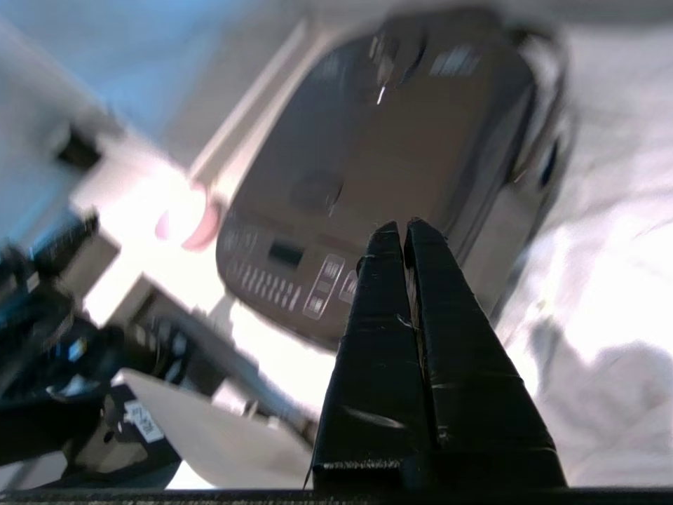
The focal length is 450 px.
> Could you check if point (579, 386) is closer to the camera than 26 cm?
no
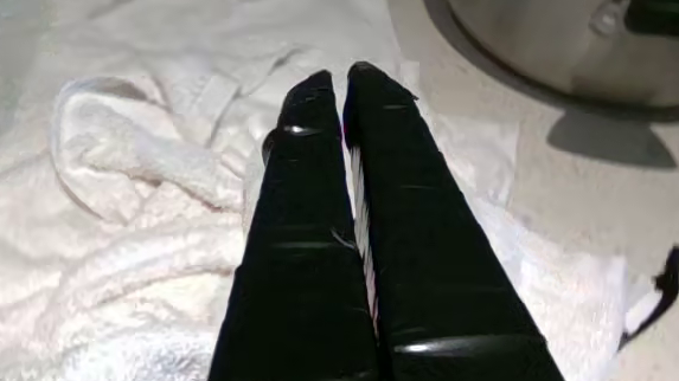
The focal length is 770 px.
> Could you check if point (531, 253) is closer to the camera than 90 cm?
yes
